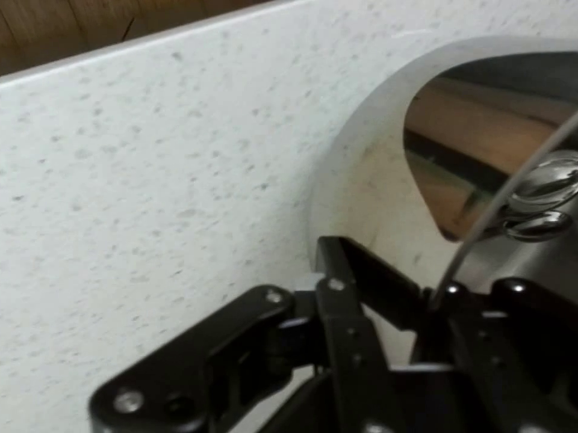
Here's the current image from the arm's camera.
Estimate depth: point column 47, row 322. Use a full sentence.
The distance from the camera to point column 47, row 322 is 218 mm.
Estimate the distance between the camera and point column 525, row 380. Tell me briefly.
The depth at point column 525, row 380 is 84 mm.
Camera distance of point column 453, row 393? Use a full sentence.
Point column 453, row 393 lies at roughly 87 mm from the camera.
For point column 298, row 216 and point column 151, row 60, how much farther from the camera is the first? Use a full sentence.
The additional distance from the camera to point column 298, row 216, beyond point column 151, row 60, is 54 mm.
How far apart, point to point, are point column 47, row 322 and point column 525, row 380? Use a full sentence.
The straight-line distance between point column 47, row 322 and point column 525, row 380 is 215 mm.
